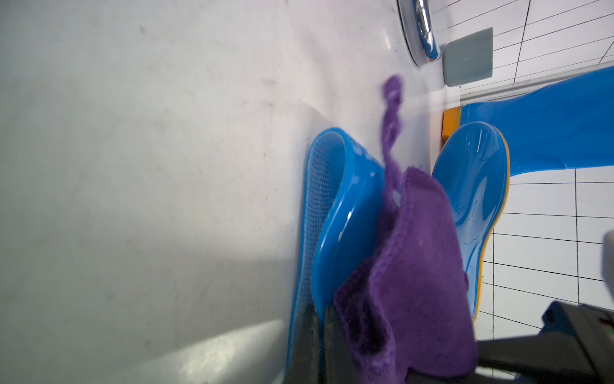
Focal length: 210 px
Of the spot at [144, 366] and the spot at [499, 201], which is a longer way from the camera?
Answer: spot at [499, 201]
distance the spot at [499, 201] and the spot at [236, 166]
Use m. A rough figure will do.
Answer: 0.24
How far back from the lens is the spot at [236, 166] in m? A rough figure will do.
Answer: 0.07
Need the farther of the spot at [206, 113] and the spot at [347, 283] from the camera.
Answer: spot at [347, 283]
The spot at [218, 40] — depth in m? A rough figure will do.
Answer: 0.07
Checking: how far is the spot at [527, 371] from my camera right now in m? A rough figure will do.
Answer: 0.11
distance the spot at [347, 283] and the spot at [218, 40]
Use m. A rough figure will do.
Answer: 0.10
